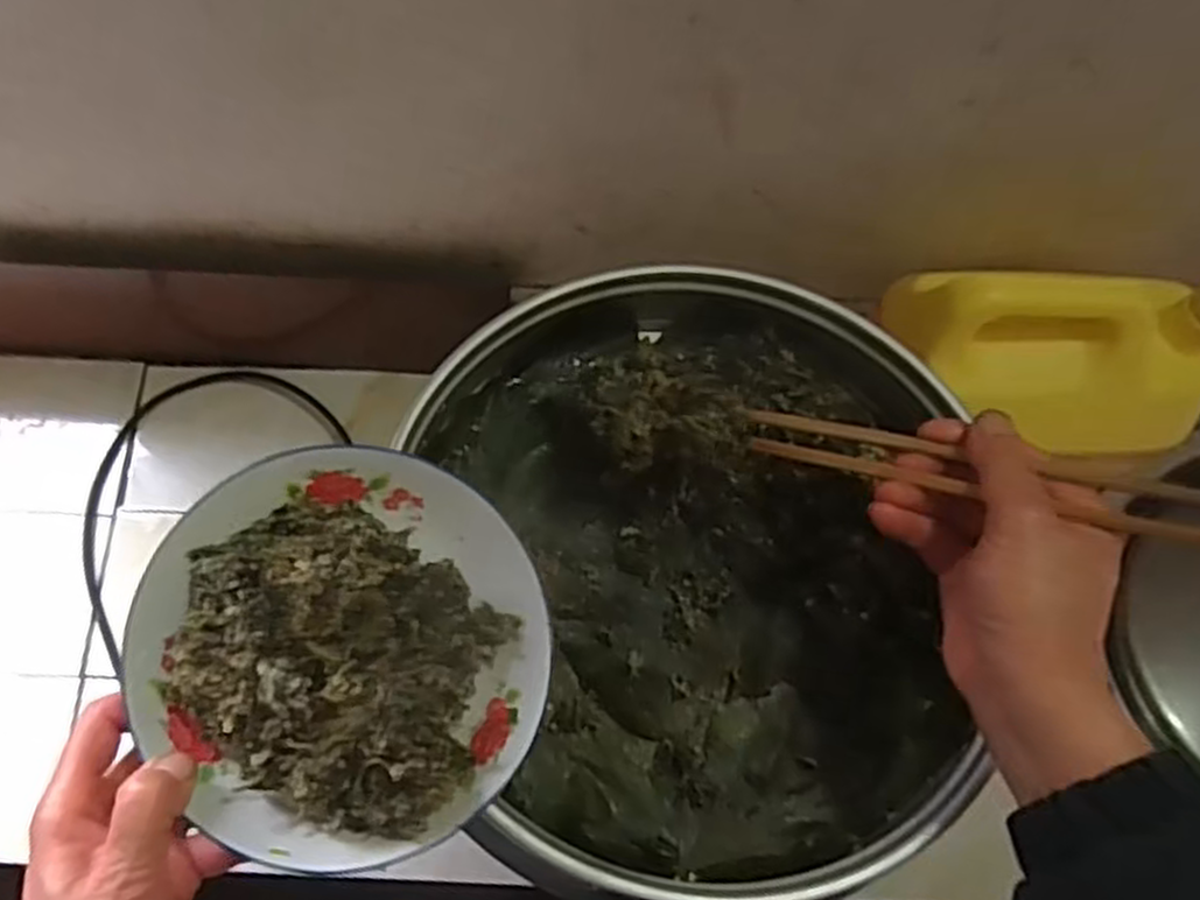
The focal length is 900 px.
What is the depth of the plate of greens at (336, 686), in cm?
39.3
